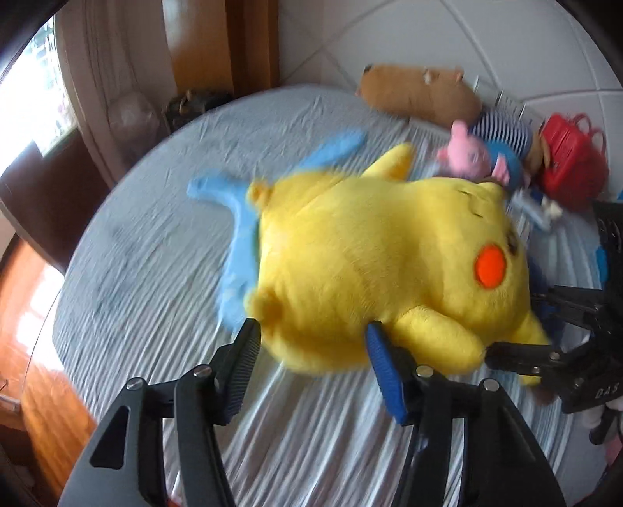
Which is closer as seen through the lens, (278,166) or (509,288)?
(509,288)

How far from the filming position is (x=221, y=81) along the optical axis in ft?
1.903

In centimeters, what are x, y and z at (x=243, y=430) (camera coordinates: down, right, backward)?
(14.6, -5.9, -16.6)

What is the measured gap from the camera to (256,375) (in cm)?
19.5

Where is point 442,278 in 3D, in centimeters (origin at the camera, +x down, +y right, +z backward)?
(0.9, 7.5, -12.2)

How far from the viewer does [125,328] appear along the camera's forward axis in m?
0.204

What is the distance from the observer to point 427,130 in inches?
18.03

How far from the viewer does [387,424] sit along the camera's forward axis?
171 mm

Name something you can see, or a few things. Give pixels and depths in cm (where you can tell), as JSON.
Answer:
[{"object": "red toy bag", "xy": [572, 160]}, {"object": "big yellow Pikachu plush", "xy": [382, 265], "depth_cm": 12.5}, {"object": "brown plush", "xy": [421, 94], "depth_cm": 37.2}, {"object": "blue plush", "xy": [238, 218], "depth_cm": 28.2}, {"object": "grey-blue bed sheet", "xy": [156, 273], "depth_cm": 24.4}, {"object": "pink pig plush", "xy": [475, 156], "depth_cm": 31.8}]

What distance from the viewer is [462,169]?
1.094ft

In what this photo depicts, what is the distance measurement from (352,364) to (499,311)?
99mm

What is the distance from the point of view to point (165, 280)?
0.239m

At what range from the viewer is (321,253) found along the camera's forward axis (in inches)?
5.33

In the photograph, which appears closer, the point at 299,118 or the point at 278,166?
the point at 278,166

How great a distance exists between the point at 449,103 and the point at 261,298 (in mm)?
525

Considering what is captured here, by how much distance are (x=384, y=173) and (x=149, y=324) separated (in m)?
0.280

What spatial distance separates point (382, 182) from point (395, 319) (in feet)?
0.309

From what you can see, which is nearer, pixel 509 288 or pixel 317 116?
pixel 509 288
